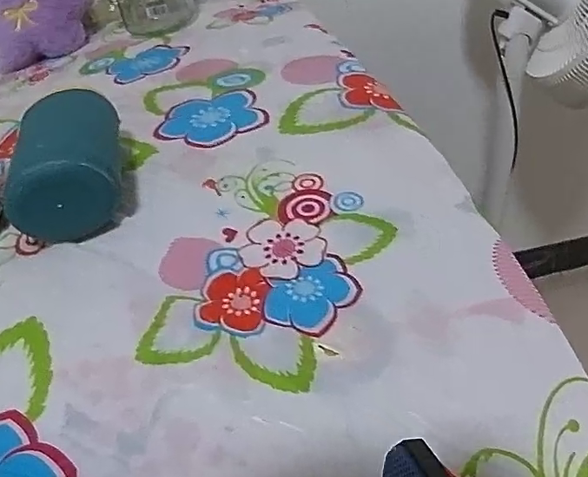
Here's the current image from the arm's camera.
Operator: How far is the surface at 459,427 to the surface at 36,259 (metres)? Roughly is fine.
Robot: 0.23 metres
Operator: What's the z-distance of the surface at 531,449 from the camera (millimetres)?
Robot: 157 millimetres
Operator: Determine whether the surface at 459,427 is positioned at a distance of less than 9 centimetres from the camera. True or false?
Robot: false
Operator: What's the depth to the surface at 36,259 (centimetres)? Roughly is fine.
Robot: 27 centimetres
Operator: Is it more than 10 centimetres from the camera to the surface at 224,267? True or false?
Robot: true
